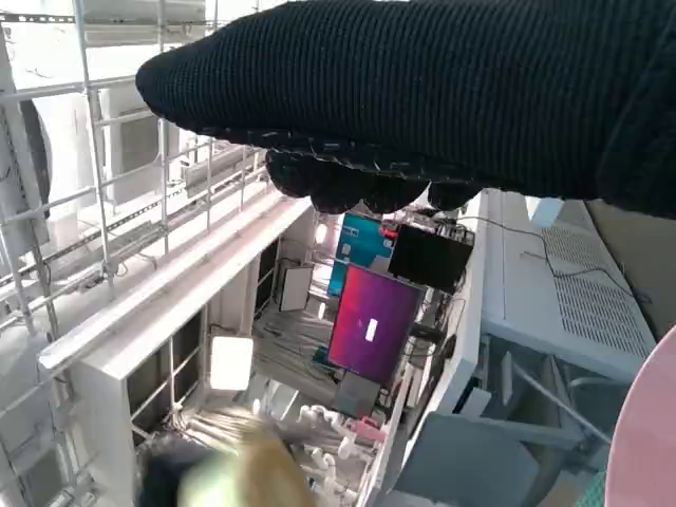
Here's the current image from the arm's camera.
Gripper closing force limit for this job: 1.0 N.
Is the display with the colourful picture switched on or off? It is switched on.
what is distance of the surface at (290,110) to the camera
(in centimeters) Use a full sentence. The surface at (290,110) lies at roughly 6.8 cm from the camera.
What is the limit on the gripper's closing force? 1.0 N
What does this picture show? It shows a tilted view of a cluttered workspace with a lit purple and red screen, white metal mesh, cables and a large black ribbed fabric object close to the camera.
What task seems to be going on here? The task isn't clear from this view, but a black fabric item is being held or moved close to the camera.
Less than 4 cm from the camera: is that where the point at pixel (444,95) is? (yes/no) No
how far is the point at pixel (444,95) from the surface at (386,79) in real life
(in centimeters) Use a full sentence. As the crow flies, the surface at (386,79) to the point at pixel (444,95) is 0.9 cm.
